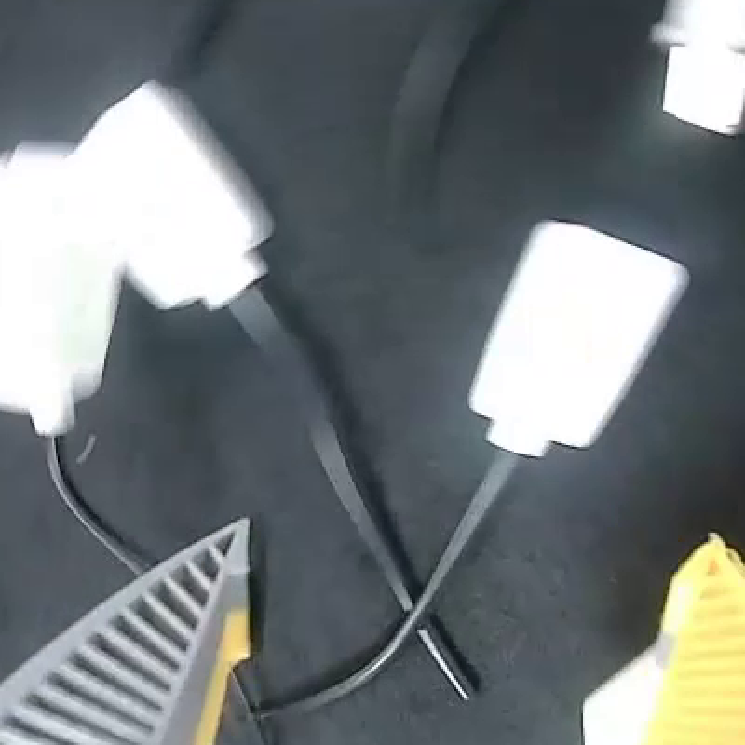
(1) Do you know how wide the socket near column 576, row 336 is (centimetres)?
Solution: 3.8cm
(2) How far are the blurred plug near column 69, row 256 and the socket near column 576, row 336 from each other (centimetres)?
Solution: 13.5cm
